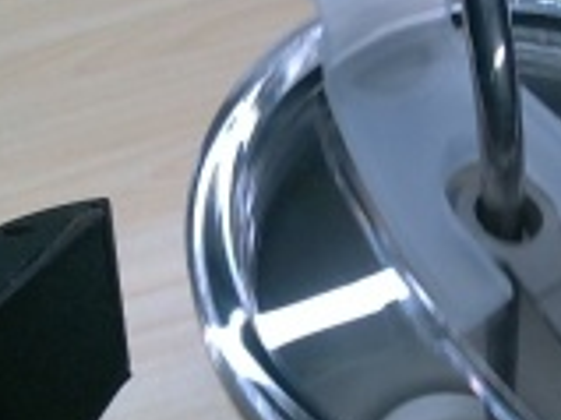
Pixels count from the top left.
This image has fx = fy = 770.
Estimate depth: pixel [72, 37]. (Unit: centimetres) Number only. 36.6
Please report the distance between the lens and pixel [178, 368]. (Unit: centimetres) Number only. 26.9
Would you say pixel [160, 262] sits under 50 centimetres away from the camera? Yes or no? yes
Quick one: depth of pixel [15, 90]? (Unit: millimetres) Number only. 352
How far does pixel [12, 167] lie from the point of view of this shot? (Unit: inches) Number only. 12.9
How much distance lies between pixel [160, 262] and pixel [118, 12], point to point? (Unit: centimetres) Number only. 13.9
